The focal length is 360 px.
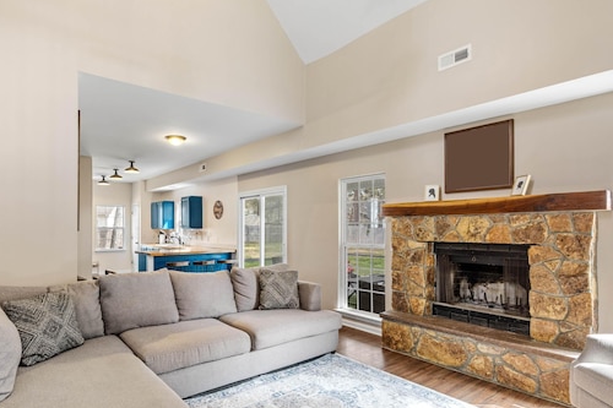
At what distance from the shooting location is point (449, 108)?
3472mm

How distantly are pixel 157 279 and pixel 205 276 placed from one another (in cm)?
50

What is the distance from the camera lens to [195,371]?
2704mm

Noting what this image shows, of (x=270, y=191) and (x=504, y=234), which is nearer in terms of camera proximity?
(x=504, y=234)

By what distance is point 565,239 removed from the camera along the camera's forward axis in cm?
307

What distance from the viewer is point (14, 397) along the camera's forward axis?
5.48 feet

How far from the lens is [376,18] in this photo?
4042 mm

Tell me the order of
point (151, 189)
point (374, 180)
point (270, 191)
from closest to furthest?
point (374, 180), point (270, 191), point (151, 189)

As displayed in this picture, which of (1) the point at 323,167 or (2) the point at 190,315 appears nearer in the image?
(2) the point at 190,315

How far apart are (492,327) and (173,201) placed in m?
7.70

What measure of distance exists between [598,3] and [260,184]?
16.0 feet

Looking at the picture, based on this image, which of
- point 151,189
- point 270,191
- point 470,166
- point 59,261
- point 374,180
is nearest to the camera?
point 59,261

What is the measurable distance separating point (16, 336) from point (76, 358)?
1.45ft

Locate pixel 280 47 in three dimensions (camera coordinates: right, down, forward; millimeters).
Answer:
(-350, -1976, 4678)

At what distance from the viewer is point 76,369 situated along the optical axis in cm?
206

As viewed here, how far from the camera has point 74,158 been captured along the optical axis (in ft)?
10.1

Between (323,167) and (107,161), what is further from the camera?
(107,161)

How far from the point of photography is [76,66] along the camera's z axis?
3074mm

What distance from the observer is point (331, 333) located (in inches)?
147

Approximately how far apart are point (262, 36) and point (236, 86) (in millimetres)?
824

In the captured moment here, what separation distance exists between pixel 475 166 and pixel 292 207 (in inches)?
115

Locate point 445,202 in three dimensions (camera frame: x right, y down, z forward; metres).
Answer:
(1.38, 0.00, 3.77)

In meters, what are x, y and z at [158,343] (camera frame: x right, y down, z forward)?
(-1.12, 1.06, 2.62)
